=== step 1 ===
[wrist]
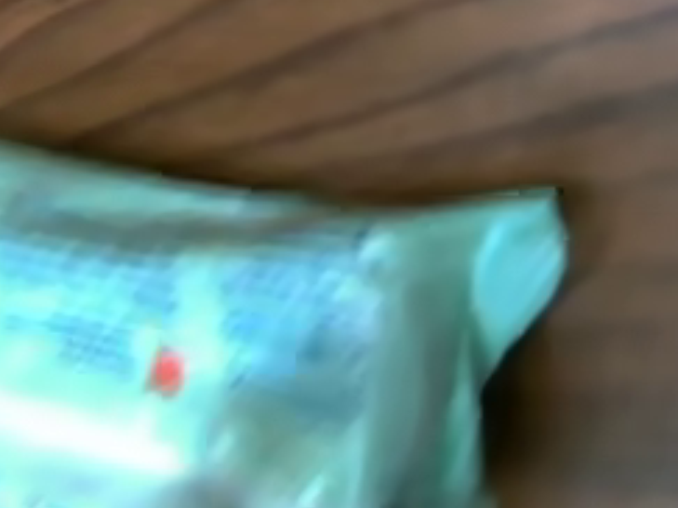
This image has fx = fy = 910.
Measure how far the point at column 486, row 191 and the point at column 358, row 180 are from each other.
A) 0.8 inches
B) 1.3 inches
A
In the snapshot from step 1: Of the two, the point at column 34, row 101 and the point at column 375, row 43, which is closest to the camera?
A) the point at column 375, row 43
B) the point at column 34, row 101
A
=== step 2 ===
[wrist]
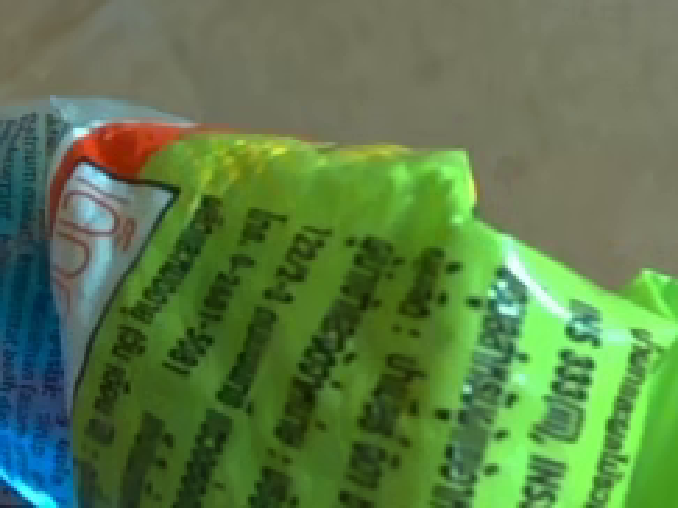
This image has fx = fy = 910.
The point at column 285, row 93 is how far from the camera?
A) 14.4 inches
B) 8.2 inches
B
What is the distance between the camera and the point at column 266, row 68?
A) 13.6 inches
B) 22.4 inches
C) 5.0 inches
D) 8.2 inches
D
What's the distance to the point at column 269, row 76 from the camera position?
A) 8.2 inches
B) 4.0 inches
A
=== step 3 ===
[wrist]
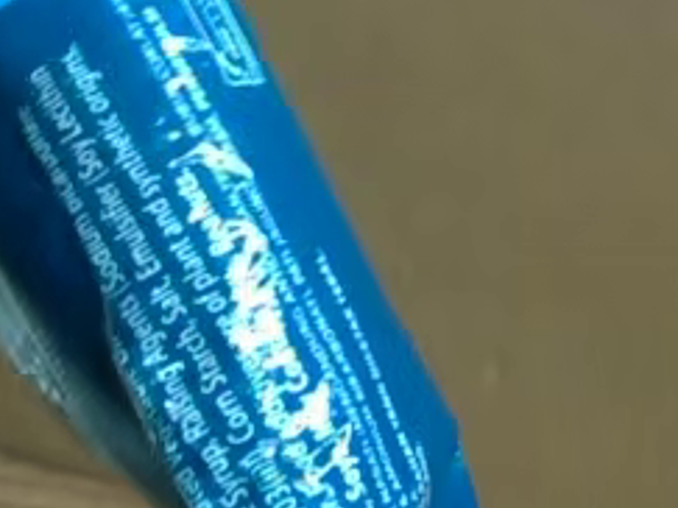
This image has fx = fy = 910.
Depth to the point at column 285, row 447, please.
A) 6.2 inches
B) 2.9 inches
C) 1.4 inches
B
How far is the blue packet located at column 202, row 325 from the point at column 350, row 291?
0.6 inches
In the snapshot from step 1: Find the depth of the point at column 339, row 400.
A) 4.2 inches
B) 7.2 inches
A
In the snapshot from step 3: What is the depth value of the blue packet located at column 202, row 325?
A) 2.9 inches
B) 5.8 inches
A
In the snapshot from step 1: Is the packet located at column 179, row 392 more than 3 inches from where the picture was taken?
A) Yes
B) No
A
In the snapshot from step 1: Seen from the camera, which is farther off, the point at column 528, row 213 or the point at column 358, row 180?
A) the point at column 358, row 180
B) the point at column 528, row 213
A
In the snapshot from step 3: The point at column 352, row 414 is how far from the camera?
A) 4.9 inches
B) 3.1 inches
B
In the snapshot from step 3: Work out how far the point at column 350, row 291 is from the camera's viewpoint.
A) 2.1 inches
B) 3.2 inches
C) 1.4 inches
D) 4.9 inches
B
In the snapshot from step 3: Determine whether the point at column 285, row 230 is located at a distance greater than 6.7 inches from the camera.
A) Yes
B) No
B
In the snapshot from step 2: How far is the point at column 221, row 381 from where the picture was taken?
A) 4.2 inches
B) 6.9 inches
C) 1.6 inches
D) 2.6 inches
D
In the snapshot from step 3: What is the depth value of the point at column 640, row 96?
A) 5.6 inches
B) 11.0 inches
B
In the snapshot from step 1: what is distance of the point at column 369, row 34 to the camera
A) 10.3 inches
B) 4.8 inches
B
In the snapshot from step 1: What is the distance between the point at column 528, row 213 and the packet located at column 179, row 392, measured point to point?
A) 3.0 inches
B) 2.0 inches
B
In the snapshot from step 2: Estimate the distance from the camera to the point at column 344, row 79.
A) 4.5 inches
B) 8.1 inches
B
